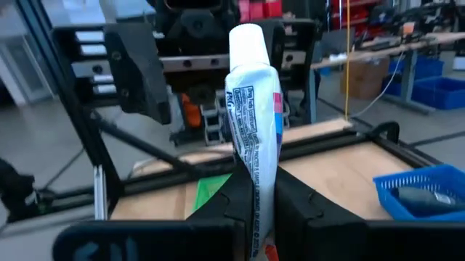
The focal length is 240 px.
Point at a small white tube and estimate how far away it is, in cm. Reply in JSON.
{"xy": [254, 95], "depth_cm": 8.1}
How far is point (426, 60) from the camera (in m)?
2.886
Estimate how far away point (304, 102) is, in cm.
276.8
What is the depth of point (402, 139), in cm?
215.8
